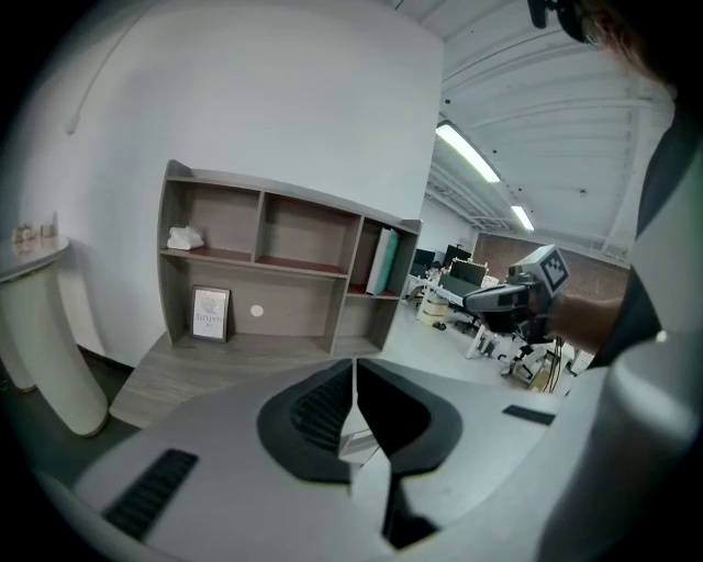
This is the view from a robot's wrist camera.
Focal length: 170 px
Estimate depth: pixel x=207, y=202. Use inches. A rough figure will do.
17 in
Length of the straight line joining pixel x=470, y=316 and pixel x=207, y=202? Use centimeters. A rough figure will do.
529 cm
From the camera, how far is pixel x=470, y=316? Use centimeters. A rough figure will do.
395 cm
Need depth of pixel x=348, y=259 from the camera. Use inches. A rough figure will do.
23 in
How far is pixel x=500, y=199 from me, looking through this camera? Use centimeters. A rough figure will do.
265 cm
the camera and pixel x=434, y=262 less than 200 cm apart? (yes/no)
No
